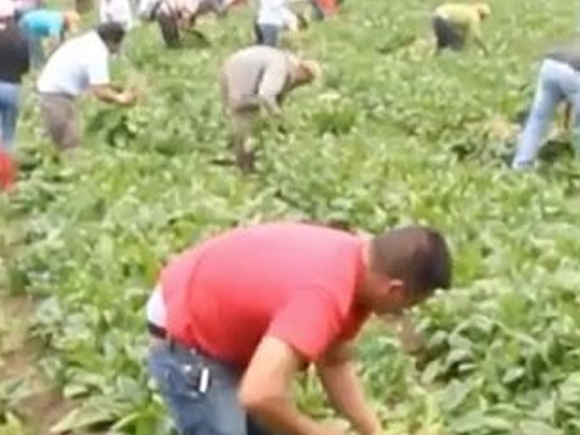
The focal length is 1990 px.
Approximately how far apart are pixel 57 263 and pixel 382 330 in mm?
2428

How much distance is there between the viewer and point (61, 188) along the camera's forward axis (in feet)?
46.6

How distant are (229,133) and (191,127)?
1.67 feet

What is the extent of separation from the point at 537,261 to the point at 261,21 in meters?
13.7

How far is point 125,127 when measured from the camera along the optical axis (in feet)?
56.3

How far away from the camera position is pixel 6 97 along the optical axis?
49.0 ft

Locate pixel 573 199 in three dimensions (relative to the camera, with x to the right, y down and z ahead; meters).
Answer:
(1.87, -0.12, 13.19)

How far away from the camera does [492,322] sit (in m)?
8.65

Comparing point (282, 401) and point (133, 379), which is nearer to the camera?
point (282, 401)

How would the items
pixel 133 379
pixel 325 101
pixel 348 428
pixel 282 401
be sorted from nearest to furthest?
pixel 282 401 < pixel 348 428 < pixel 133 379 < pixel 325 101

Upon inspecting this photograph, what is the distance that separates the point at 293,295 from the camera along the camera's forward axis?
17.4 ft

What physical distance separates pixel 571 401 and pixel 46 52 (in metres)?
18.1

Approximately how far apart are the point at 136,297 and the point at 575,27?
72.3 ft

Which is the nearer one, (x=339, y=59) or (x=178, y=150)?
(x=178, y=150)

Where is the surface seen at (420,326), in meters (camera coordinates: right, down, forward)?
(0.61, 0.51, 9.29)

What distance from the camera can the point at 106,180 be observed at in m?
13.9

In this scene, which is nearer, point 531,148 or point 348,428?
point 348,428

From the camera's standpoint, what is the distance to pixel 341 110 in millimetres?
18083

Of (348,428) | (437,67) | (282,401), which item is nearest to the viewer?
(282,401)

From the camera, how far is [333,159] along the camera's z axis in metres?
14.5

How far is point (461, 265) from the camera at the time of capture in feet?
33.0

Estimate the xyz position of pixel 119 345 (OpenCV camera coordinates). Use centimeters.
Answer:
(-75, 56, 874)

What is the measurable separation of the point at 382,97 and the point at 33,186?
5714 mm
